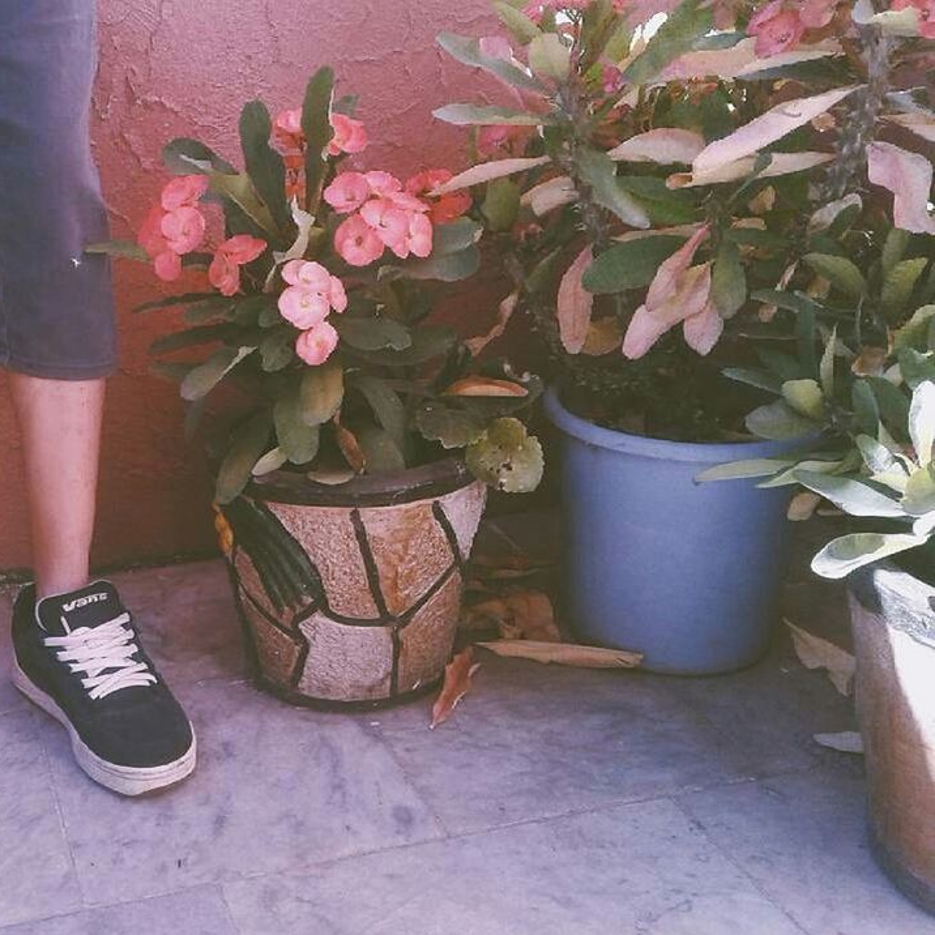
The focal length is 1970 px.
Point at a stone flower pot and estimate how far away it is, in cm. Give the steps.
Pixel: (354, 583)
Edges: (259, 684), (465, 466)
Apparent size = √((465 - 259)² + (684 - 466)²) = 300 px
True size ≈ 28.7 cm
Distance = focal length × true size / apparent size = 1970 × 28.7 / 300 = 188.5 cm
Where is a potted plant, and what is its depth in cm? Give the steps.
Pixel: (332, 396)
Edges: (281, 114), (388, 700)
Apparent size = √((388 - 281)² + (700 - 114)²) = 596 px
True size ≈ 56.1 cm
Distance = focal length × true size / apparent size = 1970 × 56.1 / 596 = 185.4 cm
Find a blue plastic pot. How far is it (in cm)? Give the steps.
Pixel: (669, 547)
Edges: (547, 392), (759, 657)
Apparent size = √((759 - 547)² + (657 - 392)²) = 339 px
True size ≈ 33.5 cm
Distance = focal length × true size / apparent size = 1970 × 33.5 / 339 = 194.7 cm
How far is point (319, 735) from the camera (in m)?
1.904
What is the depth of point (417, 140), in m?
2.120
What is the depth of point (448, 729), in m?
1.910
